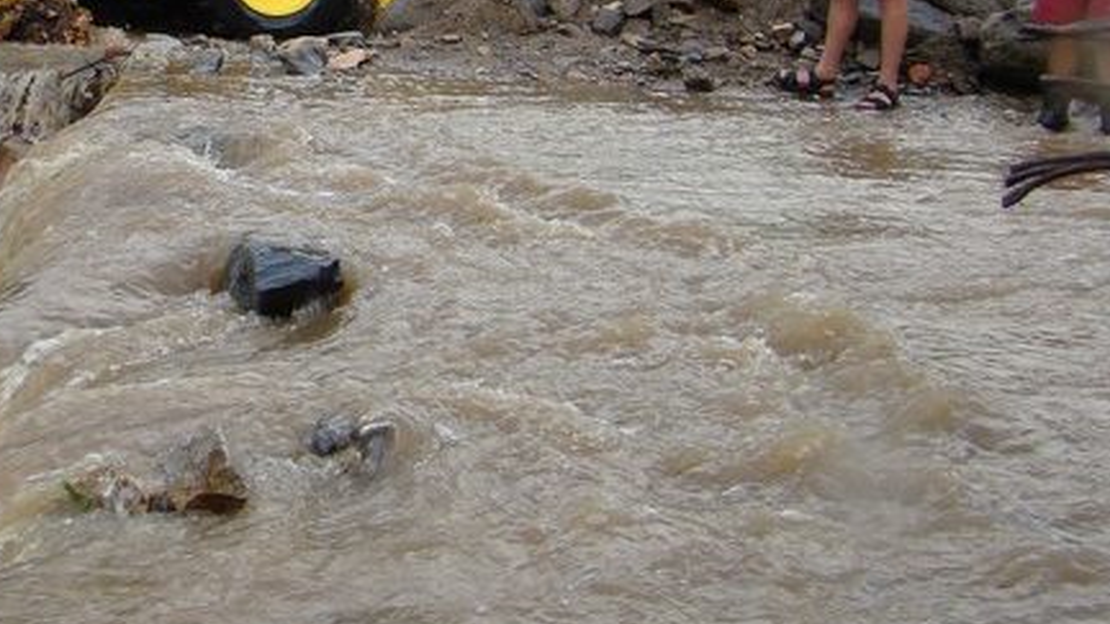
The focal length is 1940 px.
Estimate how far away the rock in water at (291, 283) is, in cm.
569.5
